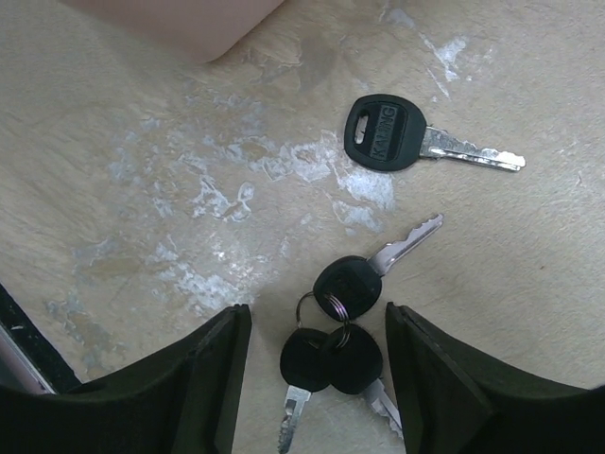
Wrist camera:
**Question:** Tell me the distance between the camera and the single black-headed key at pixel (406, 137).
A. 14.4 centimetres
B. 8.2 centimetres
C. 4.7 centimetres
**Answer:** A

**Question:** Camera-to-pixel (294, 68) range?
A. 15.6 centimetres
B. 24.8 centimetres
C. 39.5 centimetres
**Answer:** A

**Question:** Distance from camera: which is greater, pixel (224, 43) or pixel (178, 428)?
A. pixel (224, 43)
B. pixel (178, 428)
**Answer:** A

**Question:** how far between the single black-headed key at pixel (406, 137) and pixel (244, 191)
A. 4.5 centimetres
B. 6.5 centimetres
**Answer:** B

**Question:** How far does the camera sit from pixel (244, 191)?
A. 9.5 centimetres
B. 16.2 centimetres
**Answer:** B

